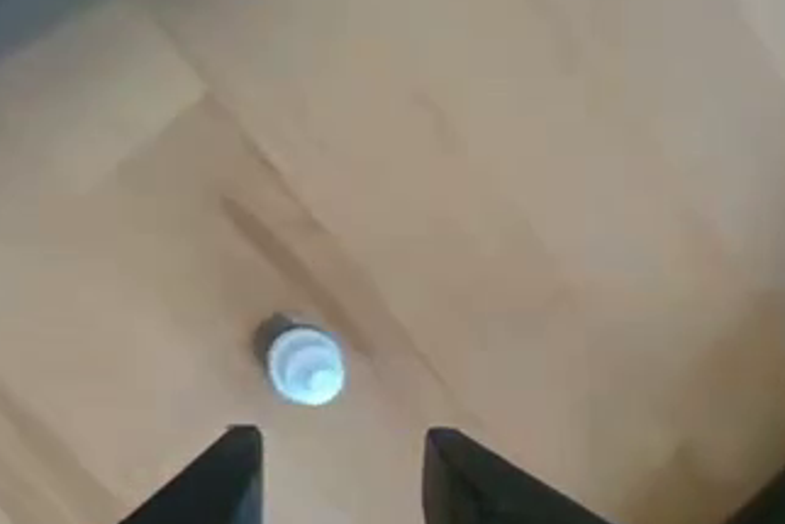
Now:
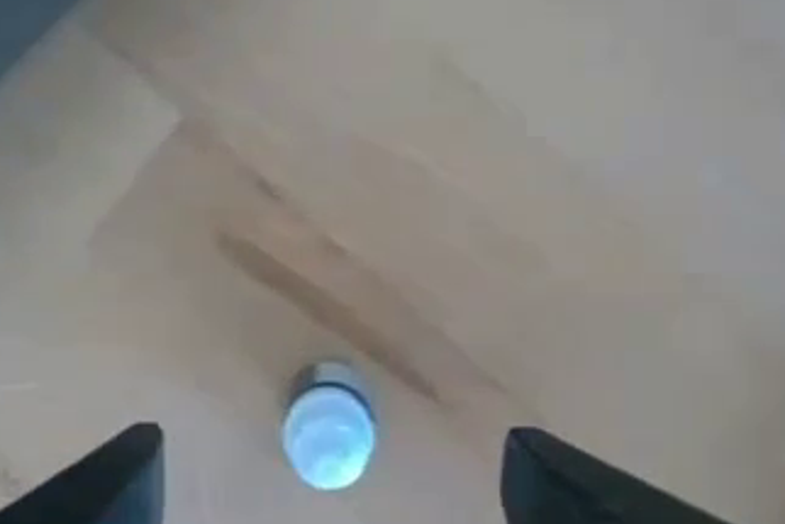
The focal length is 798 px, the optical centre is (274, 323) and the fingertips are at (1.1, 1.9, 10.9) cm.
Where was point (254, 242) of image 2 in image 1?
[250, 209]
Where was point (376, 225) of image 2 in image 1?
[349, 209]
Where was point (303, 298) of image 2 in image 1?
[282, 262]
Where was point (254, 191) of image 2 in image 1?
[256, 165]
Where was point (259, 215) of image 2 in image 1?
[257, 187]
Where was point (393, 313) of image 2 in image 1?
[350, 283]
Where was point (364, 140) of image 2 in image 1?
[350, 138]
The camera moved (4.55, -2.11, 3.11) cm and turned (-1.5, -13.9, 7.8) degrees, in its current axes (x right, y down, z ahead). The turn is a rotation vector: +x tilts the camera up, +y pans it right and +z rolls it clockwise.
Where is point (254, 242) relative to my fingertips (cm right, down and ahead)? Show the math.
In image 1: (250, 209)
Lens distortion: small
Without the rotation = (250, 209) rotated by (1.5, 13.9, -7.8) degrees = (429, 176)
Shift in x = 429 - 254 = 175 px
Pixels from centre = 429 - 274 = 155 px
Depth = (focal length · move right - pixels from centre · move ahead) / shift = (798 · 4.55 - 155 · 3.11) / 175 = (3630.9 - 482.05) / 175 = 3148.85 / 175 = 18.0 cm
Right of the camera = (x - centre x) · depth / focal length = (254 - 274) · 18.0 / 798 = -0.5 cm
Down from the camera = (y - centre y) · depth / focal length = (242 - 323) · 18.0 / 798 = -1.8 cm
Offset = (right, down, depth) - fingertips = (-0.5, -1.8, 18.0) - (1.1, 1.9, 10.9) = (-1.6, -3.7, 7.1) cm
Between the fingers? no
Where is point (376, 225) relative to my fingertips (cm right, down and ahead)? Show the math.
In image 1: (349, 209)
Lens distortion: small
Without the rotation = (349, 209) rotated by (1.5, 13.9, -7.8) degrees = (534, 158)
Shift in x = 534 - 376 = 158 px
Pixels from centre = 534 - 274 = 260 px
Depth = (focal length · move right - pixels from centre · move ahead) / shift = (798 · 4.55 - 260 · 3.11) / 158 = (3630.9 - 808.6) / 158 = 2822.3 / 158 = 17.9 cm
Right of the camera = (x - centre x) · depth / focal length = (376 - 274) · 17.9 / 798 = 2.3 cm
Down from the camera = (y - centre y) · depth / focal length = (225 - 323) · 17.9 / 798 = -2.2 cm
Offset = (right, down, depth) - fingertips = (2.3, -2.2, 17.9) - (1.1, 1.9, 10.9) = (1.2, -4.1, 7.0) cm
Between the fingers? no
